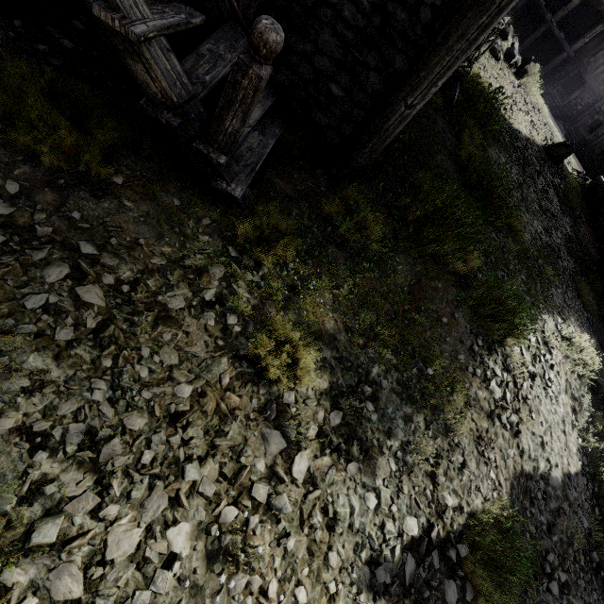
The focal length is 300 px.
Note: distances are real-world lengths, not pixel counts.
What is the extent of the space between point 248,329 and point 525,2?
31.0m

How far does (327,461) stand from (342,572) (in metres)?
0.99

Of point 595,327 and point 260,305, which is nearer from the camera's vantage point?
point 260,305

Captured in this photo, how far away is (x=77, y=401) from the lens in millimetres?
2416

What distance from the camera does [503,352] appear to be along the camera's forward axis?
18.5 feet

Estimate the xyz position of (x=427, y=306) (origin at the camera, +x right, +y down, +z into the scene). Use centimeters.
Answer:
(209, 7, 502)

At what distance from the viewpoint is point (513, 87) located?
46.6 feet

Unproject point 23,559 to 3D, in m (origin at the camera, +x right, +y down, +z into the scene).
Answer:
(-1.82, 1.67, 1.97)

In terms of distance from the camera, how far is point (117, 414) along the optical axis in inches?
99.2

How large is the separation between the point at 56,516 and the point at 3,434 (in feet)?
2.25

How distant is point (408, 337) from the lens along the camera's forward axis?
15.3 ft

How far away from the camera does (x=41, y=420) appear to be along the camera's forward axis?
2254 millimetres

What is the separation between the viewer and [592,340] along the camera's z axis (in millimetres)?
8156

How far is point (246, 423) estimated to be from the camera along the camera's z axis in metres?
3.05

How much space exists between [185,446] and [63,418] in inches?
37.8

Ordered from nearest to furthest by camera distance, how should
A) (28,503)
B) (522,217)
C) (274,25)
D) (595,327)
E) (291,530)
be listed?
(28,503)
(274,25)
(291,530)
(522,217)
(595,327)

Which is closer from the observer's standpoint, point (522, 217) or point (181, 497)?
point (181, 497)

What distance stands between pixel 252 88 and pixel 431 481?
5.08 m

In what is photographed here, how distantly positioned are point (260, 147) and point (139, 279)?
2.64m

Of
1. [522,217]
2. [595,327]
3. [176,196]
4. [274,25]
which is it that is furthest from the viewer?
[595,327]

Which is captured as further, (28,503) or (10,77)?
(10,77)

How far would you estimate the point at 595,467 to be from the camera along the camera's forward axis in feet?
21.0

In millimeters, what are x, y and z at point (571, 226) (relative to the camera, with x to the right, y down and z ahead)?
(10588, -2985, 11867)
